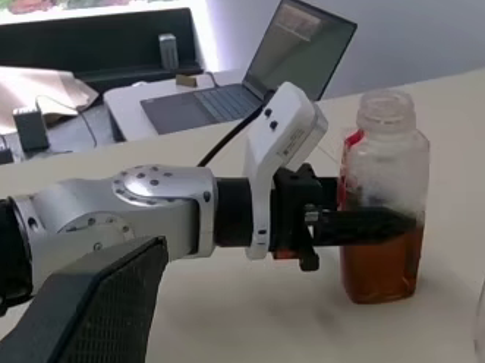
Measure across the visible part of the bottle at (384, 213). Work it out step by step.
Actual size ≈ 15.2 cm
Endpoints: (384, 91), (384, 302)
Apparent size = 302 - 91 = 211 px
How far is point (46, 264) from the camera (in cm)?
32.0
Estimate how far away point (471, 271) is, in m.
0.451
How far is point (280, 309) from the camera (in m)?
0.423
